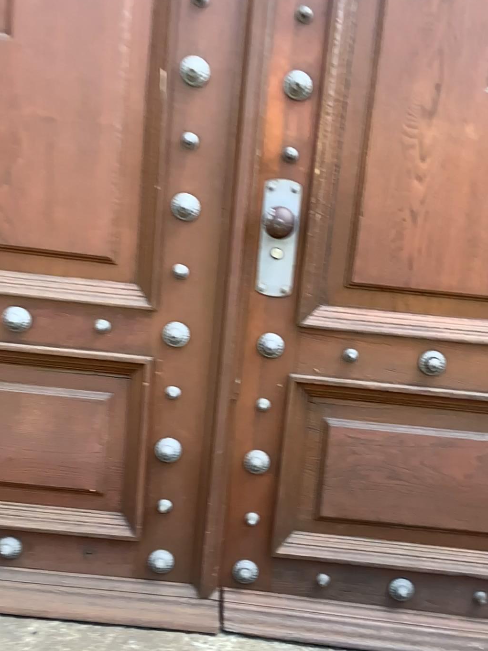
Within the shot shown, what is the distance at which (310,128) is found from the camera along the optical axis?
1804 millimetres

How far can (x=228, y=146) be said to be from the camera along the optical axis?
1.82 meters

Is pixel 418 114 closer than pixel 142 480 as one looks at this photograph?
Yes

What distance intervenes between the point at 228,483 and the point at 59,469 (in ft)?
1.42

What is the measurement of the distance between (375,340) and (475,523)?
539mm

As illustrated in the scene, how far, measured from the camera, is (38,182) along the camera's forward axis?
1.87 metres

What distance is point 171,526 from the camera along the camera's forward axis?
196cm

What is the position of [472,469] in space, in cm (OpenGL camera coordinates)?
(57, -36, -188)

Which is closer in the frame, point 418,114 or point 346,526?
point 418,114

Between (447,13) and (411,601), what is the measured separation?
1.43 meters

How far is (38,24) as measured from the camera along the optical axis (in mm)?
1817

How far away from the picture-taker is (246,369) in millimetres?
1870

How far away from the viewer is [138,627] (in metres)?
1.88

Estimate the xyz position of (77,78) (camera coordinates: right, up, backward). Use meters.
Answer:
(-0.39, 0.58, -1.83)

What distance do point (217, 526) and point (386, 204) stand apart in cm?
90

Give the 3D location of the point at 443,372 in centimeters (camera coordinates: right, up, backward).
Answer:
(49, -12, -185)

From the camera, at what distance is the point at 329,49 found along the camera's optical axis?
178 cm

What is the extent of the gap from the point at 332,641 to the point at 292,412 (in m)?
0.58

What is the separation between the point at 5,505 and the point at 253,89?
3.95 feet

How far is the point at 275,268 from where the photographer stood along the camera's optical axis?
1852 millimetres
